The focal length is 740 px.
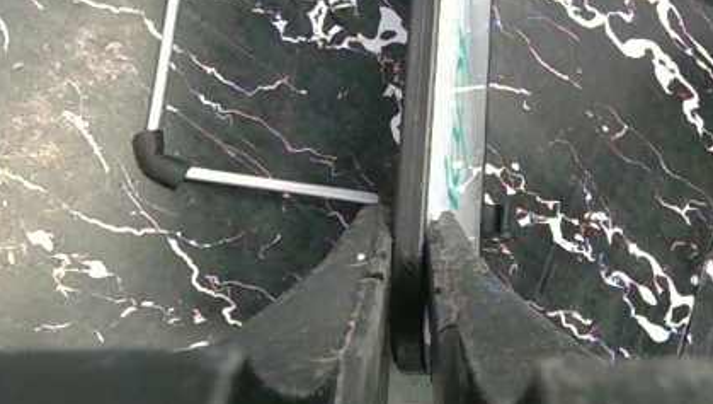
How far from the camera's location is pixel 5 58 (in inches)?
10.90

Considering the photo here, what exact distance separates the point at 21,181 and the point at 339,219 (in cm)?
12.6

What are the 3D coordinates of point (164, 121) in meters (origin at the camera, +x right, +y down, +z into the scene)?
(-0.076, -0.032, 0.299)

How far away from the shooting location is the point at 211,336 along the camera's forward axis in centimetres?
29.6

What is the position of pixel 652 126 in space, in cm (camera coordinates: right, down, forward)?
(18.0, -4.5, 43.1)

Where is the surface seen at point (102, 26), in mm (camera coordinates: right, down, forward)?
(-99, -70, 294)

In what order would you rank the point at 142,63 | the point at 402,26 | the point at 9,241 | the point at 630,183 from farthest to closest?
the point at 630,183 > the point at 402,26 > the point at 142,63 > the point at 9,241

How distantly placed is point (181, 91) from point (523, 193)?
17.8 cm

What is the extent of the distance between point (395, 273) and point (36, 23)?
21.8 cm

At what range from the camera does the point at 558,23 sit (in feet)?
1.34

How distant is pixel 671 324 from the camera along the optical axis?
0.41 meters

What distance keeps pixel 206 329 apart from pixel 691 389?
27.6 centimetres

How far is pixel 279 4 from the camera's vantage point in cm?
33.0

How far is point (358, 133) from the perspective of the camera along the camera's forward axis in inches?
13.32

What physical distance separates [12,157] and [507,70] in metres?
0.24

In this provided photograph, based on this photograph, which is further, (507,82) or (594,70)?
(594,70)

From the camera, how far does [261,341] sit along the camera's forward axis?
82 millimetres

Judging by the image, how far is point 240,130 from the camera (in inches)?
12.34

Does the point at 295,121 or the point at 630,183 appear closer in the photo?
the point at 295,121

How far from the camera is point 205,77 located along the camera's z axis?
31.0 cm

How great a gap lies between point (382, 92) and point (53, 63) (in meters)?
0.14

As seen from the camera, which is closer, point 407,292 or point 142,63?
point 407,292

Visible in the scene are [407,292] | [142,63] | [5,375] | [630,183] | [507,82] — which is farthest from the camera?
[630,183]
